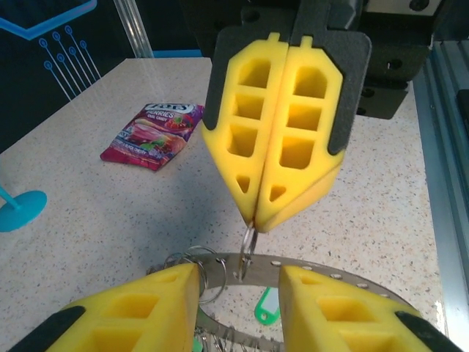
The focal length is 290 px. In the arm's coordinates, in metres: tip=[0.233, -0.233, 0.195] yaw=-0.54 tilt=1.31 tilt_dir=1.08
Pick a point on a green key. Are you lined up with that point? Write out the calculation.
Green key: pixel (267, 304)
Going straight down, the gripper lands: below the picture
Gap right in the picture ≈ -0.001 m
Gap up in the picture ≈ 0.068 m
Picture right, in the arm's axes = (cos(yaw), sin(yaw)) = (cos(-0.54), sin(-0.54)) = (0.858, -0.514)
Picture up, in the arm's axes = (-sin(yaw), cos(yaw)) = (0.514, 0.858)
Move = gap right · picture right + gap up · picture up = -0.001 · (0.858, -0.514) + 0.068 · (0.514, 0.858) = (0.034, 0.059) m
Goal = tip + move = (0.233, -0.233) + (0.034, 0.059) = (0.267, -0.174) m
Distance to move = √(0.034² + 0.059²) = 0.068 m
Lined up (within 0.02 m)? 0.068 ≥ 0.02, so no
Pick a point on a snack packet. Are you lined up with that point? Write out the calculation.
Snack packet: pixel (150, 134)
Going straight down, the gripper lands: below the picture
Gap right in the picture ≈ -0.166 m
Gap up in the picture ≈ 0.330 m
Picture right, in the arm's axes = (cos(yaw), sin(yaw)) = (cos(-0.54), sin(-0.54)) = (0.858, -0.514)
Picture up, in the arm's axes = (-sin(yaw), cos(yaw)) = (0.514, 0.858)
Move = gap right · picture right + gap up · picture up = -0.166 · (0.858, -0.514) + 0.330 · (0.514, 0.858) = (0.027, 0.368) m
Goal = tip + move = (0.233, -0.233) + (0.027, 0.368) = (0.260, 0.135) m
Distance to move = √(0.027² + 0.368²) = 0.369 m
Lined up (within 0.02 m)? 0.369 ≥ 0.02, so no
